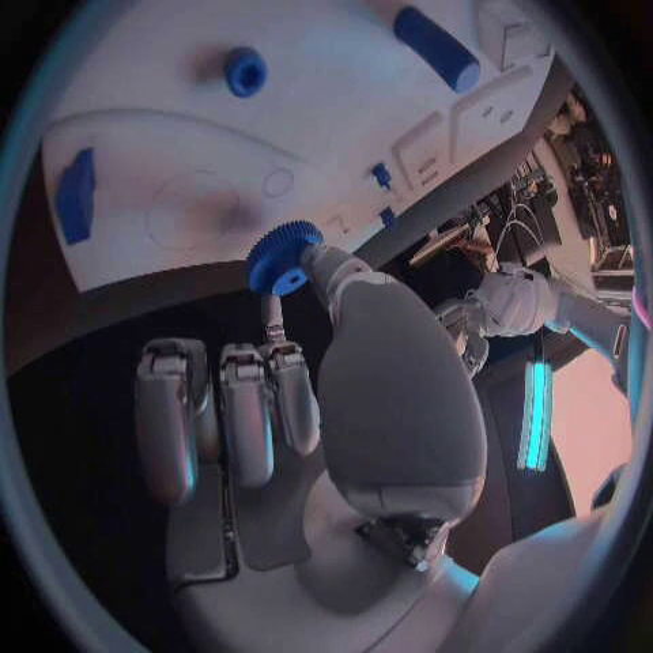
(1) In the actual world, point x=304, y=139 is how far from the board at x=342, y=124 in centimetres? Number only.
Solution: 3
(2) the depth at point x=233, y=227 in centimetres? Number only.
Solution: 13
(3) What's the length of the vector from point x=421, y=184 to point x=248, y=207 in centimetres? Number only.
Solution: 22
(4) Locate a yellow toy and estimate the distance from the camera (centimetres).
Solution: Not visible
